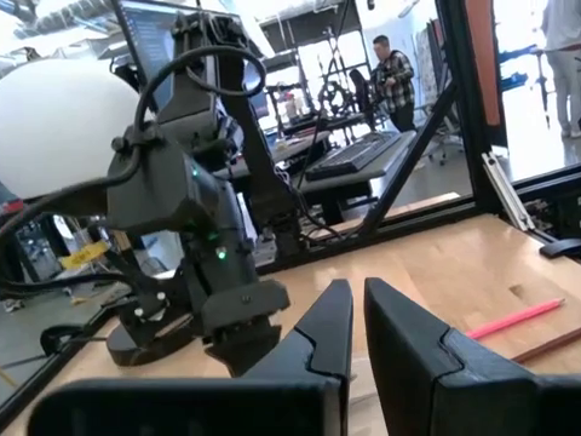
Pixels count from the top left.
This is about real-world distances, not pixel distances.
Q1. how far is it the spot at [396, 33] to the spot at [515, 356]
A1. Just about 14.8 ft.

Q2. Quick check: how far is the spot at [403, 400] from the spot at [368, 57]?
A2. Looks like 14.9 ft.

Q3. What depth would a depth sensor at the camera report for the spot at [211, 67]?
A3. Approximately 1.4 ft.

Q4. Say the depth of the spot at [368, 57].
A4. Close to 13.7 ft.

Q5. I want to know how far the spot at [312, 33] is from the camera.
A5. Approximately 14.2 ft.

Q6. Give the 3D distance separating the spot at [211, 67] and the spot at [312, 33].
A6. Straight line: 14.2 ft.

